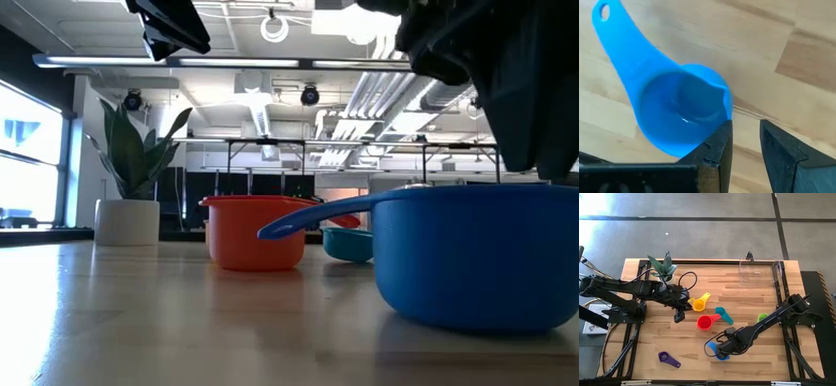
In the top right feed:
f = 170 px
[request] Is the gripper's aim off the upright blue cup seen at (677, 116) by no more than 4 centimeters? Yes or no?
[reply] No
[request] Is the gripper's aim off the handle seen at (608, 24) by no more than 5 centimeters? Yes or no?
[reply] No
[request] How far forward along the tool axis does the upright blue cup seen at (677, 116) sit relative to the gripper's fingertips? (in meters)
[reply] 0.056 meters
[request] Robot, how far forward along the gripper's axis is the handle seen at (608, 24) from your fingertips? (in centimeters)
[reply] 3.4 centimeters
